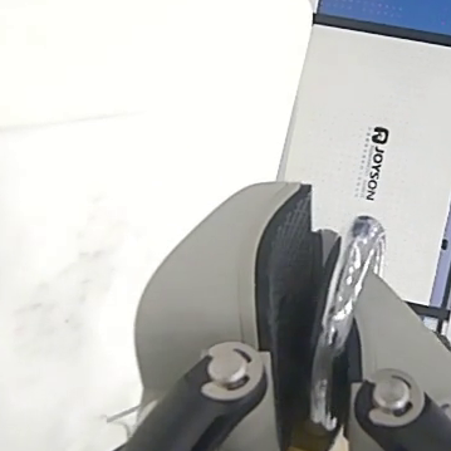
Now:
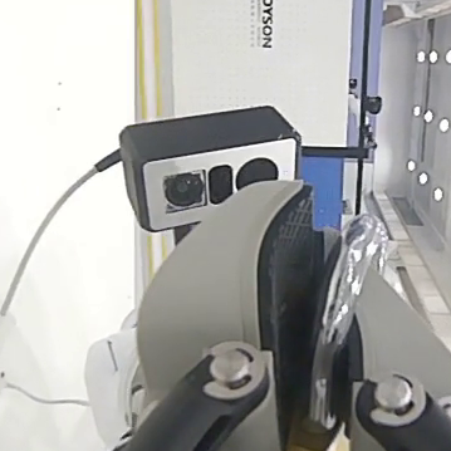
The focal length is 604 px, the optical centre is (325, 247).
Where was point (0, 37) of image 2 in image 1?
[187, 181]
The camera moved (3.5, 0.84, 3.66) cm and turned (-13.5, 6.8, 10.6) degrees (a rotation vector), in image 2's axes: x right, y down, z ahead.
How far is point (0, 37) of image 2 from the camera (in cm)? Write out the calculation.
Match in image 1: (187, 181)
Lens distortion: too large to triangulate
Depth by eye ≈ 37.3 cm
